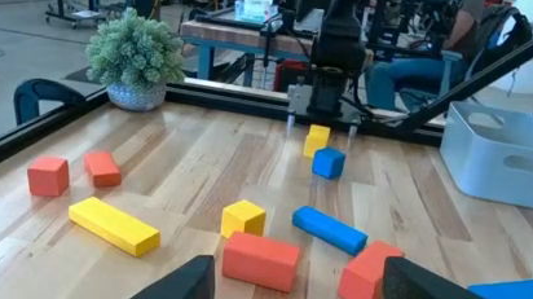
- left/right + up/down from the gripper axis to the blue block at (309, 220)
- It's 32 millimeters right and 108 millimeters down in the gripper's frame.
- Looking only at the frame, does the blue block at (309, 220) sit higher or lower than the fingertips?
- In the frame, the blue block at (309, 220) appears higher than the fingertips.
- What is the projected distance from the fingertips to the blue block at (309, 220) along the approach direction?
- Roughly 304 millimeters.
